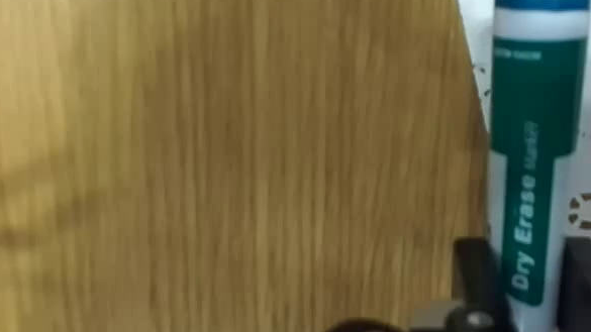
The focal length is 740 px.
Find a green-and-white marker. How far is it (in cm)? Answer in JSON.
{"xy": [540, 15], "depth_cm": 13.0}
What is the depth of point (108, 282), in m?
0.196
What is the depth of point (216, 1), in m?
0.175
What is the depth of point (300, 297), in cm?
20.3
